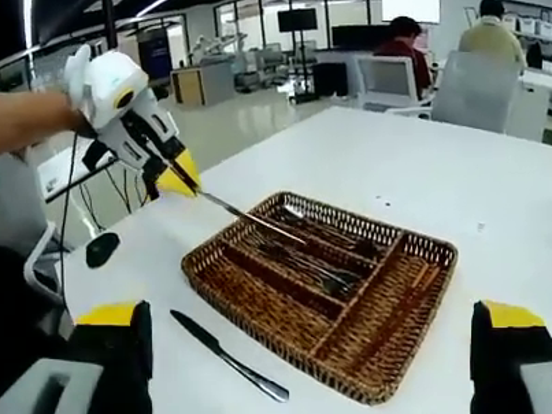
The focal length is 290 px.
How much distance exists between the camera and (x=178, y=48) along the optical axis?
18.175 ft

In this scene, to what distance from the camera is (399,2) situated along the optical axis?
2.422 metres

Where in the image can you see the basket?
[363,377]

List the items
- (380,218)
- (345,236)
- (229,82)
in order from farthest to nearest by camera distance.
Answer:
(229,82), (380,218), (345,236)

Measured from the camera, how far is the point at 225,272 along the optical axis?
47.8 centimetres

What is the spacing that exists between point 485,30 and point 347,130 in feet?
5.108

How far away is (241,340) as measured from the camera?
1.200 feet

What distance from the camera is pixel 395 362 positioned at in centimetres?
29.2

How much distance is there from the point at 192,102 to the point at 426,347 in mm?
5350

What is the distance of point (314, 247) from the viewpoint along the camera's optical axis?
461 millimetres

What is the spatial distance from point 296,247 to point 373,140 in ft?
1.902

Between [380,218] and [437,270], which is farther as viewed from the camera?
[380,218]

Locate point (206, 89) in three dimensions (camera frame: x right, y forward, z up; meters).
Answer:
(-1.242, 4.630, 1.997)

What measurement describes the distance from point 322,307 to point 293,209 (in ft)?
0.790

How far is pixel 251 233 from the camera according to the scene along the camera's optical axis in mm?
540

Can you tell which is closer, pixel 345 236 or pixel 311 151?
pixel 345 236

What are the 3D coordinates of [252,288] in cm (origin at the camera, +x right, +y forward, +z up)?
(-3.7, 43.9, -12.7)

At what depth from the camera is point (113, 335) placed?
0.078 metres
